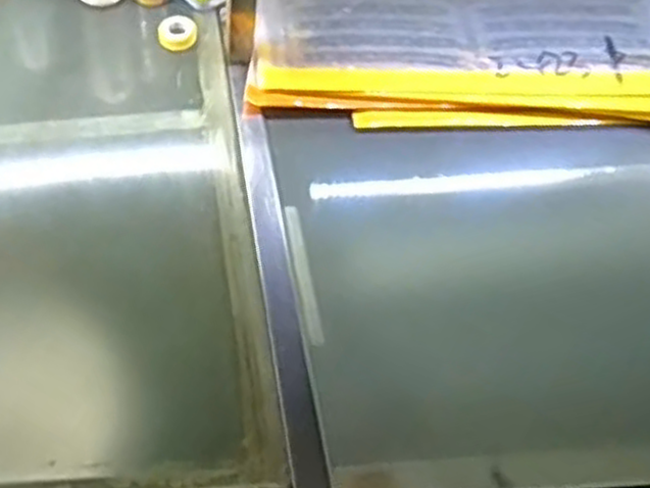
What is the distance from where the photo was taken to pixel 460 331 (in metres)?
0.868

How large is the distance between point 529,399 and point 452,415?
0.234ft

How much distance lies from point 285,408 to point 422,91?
41.2 cm

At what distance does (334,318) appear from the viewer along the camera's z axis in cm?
85.9

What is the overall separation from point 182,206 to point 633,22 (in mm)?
596

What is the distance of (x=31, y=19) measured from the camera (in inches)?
37.25

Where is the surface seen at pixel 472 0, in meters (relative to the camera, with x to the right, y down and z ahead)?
(0.180, -0.304, 1.017)

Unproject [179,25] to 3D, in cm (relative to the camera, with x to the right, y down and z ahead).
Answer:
(-17.6, -26.7, 93.8)

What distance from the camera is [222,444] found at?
694 millimetres

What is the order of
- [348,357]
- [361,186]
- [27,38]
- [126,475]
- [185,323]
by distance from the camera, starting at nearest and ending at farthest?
[126,475], [185,323], [348,357], [27,38], [361,186]

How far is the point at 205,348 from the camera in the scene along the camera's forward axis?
74.5 centimetres

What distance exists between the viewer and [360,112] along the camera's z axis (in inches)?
35.79

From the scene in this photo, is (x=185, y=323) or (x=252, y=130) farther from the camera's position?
(x=252, y=130)

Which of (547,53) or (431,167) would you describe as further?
(431,167)

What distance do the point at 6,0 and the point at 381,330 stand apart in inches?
24.89

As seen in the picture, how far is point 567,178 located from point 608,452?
0.470m

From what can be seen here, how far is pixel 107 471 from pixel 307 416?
0.577ft

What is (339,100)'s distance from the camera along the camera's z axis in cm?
91.1

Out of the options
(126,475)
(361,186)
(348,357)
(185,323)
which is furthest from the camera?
(361,186)

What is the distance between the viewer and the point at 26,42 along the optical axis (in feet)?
3.147

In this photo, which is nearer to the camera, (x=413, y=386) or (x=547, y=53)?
(x=413, y=386)

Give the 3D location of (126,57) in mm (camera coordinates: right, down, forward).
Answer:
(-271, -255, 1047)

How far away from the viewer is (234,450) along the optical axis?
2.267 ft
